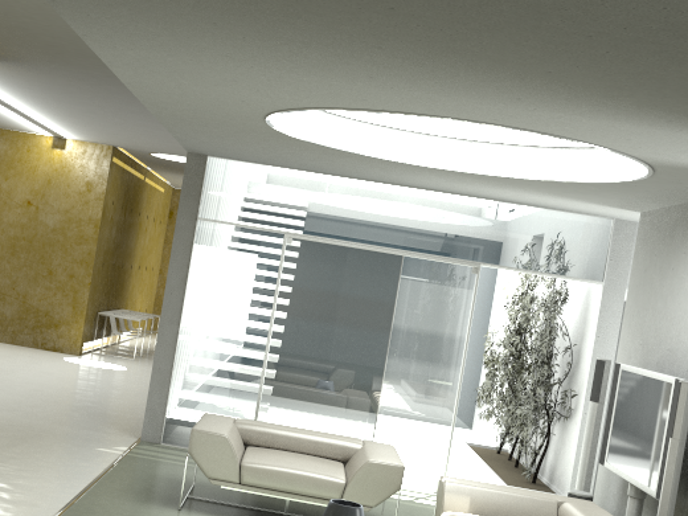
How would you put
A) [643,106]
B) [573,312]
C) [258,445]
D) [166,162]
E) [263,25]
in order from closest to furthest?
[263,25] → [643,106] → [258,445] → [573,312] → [166,162]

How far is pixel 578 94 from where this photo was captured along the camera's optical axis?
17.6 feet

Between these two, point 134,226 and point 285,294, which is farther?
point 134,226

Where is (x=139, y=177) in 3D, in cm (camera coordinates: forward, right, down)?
(2094, -368, -145)

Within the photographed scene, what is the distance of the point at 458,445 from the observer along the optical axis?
1475 cm

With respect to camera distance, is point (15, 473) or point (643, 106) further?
point (15, 473)

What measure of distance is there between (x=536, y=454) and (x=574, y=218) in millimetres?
2580

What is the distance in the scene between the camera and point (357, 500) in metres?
7.98

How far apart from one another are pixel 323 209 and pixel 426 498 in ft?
8.95

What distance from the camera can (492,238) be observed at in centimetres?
1082

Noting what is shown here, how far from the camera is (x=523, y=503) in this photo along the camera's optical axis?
7600mm

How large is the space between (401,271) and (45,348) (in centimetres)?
878

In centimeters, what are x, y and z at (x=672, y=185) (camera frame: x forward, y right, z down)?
(801, 214, -47)

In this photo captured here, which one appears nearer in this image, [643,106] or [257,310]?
[643,106]

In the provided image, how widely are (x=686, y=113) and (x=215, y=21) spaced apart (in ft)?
7.03

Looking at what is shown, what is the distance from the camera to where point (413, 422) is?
1072 centimetres

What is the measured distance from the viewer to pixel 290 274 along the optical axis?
10722mm

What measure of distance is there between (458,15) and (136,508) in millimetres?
4719

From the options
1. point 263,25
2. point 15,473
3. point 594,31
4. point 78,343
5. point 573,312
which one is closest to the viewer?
point 594,31

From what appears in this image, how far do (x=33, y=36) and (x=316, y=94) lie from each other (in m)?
3.86

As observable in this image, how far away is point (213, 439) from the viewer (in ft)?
26.1

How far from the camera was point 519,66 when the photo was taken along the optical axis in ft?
16.2

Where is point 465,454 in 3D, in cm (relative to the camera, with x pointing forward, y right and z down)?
(1345, 135, 222)
